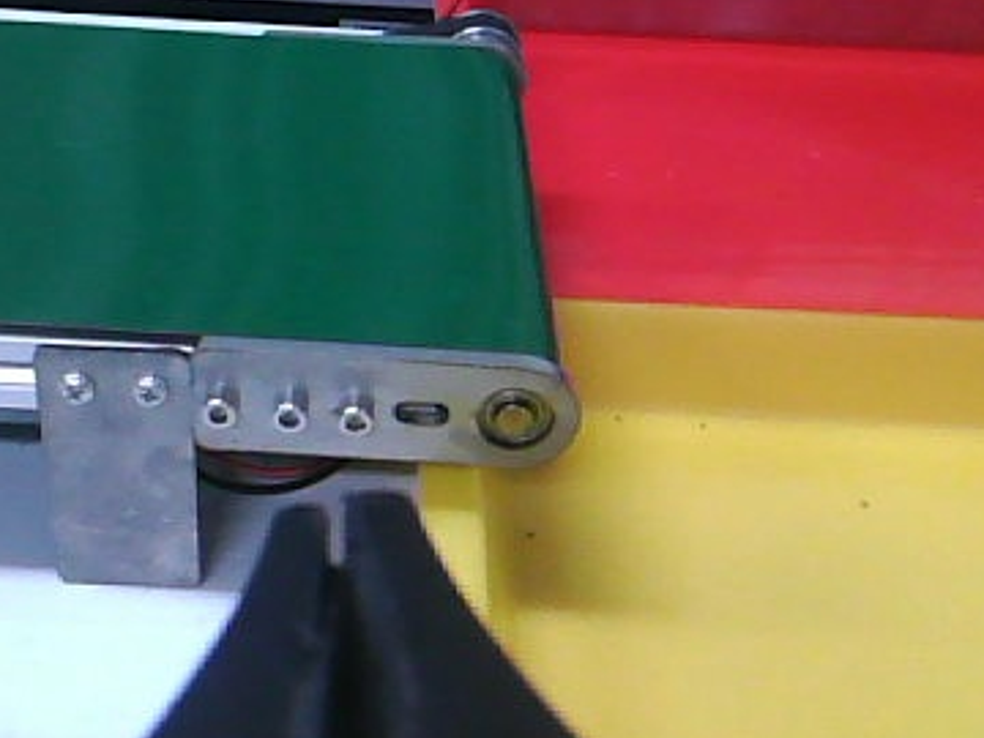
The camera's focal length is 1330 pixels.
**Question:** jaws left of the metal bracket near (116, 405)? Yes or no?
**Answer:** No.

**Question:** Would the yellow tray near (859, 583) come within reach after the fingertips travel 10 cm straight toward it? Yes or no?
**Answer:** No.

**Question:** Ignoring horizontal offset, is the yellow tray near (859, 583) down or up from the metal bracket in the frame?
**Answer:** down

